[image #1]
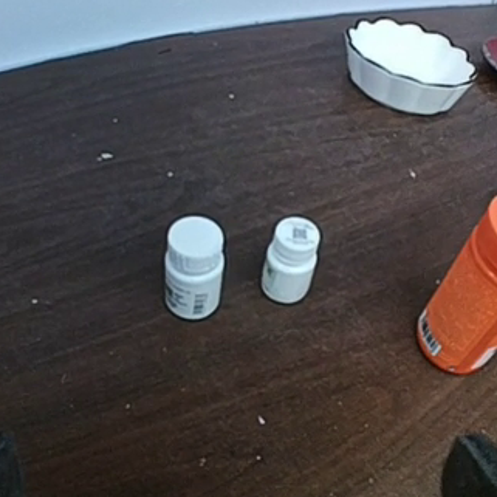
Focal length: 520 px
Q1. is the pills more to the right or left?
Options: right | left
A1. left

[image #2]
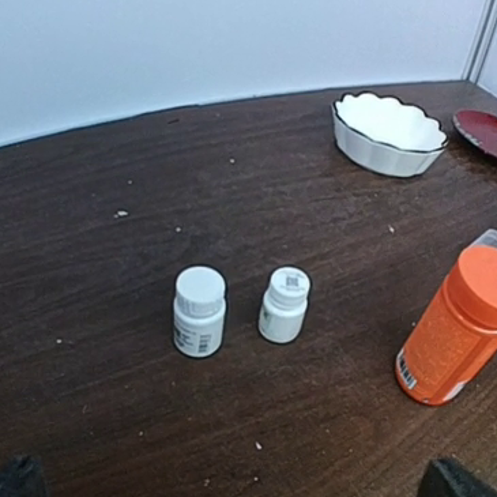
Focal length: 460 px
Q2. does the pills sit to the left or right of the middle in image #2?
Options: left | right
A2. left

